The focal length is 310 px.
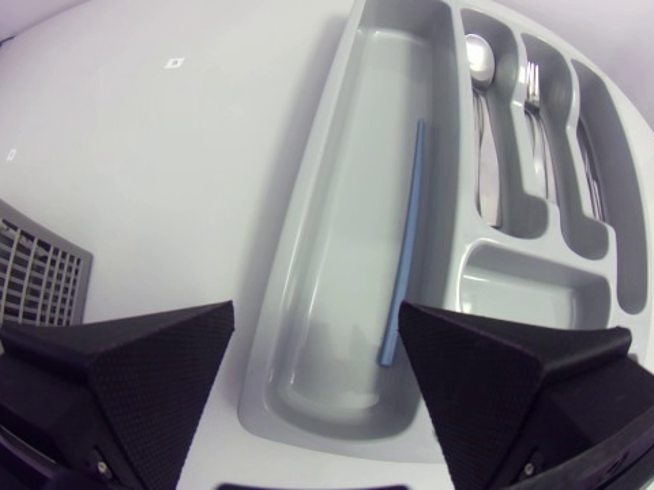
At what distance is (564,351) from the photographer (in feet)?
0.139

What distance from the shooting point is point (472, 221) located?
0.147m

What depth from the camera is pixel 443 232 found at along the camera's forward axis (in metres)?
0.160

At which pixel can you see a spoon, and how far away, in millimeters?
(480, 61), 225 millimeters

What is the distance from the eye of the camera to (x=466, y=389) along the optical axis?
64 millimetres

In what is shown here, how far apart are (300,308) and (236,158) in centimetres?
11.4

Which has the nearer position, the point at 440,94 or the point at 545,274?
the point at 545,274

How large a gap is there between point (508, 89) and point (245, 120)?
22.4cm

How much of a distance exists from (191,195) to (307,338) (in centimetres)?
12.2

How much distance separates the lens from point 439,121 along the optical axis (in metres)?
0.202

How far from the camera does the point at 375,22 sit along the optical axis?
0.791ft

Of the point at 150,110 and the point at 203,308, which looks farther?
the point at 150,110

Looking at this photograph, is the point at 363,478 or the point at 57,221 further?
the point at 57,221

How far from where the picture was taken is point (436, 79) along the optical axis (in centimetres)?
22.1

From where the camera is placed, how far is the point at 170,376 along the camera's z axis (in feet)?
0.214

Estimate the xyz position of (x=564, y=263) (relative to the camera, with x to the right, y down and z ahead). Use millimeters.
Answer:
(141, 13, 144)

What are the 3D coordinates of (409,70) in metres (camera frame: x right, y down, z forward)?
(0.075, -0.156, 0.240)

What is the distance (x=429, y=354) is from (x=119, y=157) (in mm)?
255
